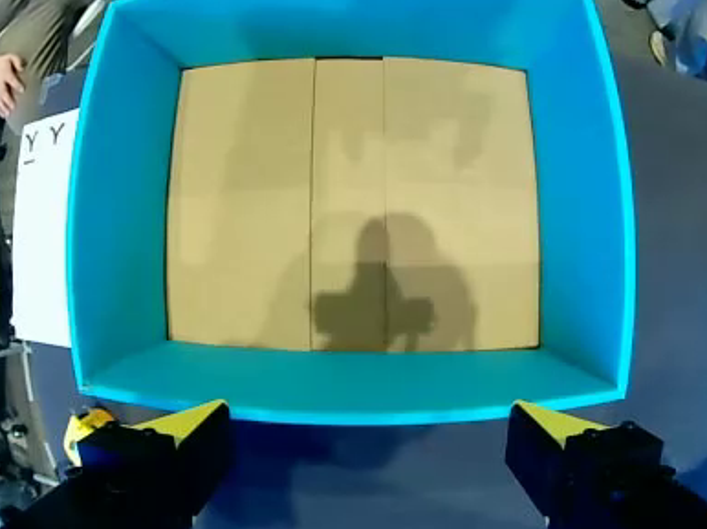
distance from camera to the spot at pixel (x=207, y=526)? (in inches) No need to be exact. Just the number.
14
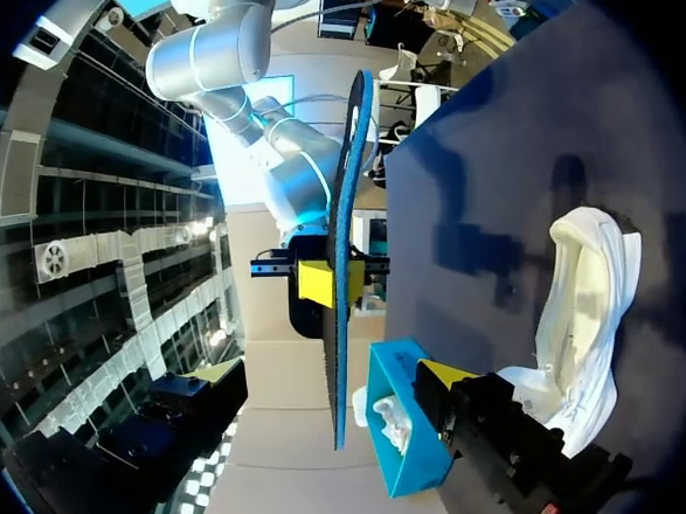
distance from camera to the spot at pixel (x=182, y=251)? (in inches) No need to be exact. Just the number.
229
